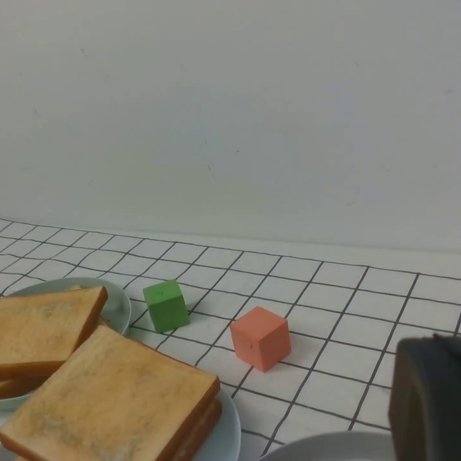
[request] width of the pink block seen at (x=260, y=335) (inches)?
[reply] A grasp on the pink block seen at (x=260, y=335) requires a jaw opening of about 2 inches.
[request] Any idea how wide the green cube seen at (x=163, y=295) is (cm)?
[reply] The span of the green cube seen at (x=163, y=295) from edge to edge is 4 centimetres.
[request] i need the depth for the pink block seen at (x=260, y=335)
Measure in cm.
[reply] The pink block seen at (x=260, y=335) lies at roughly 48 centimetres from the camera.
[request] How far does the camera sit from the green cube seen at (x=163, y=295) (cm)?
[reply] In camera coordinates, the green cube seen at (x=163, y=295) has a depth of 55 centimetres.
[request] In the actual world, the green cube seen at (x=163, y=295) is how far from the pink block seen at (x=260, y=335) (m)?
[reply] The distance from the green cube seen at (x=163, y=295) to the pink block seen at (x=260, y=335) is 0.12 metres.
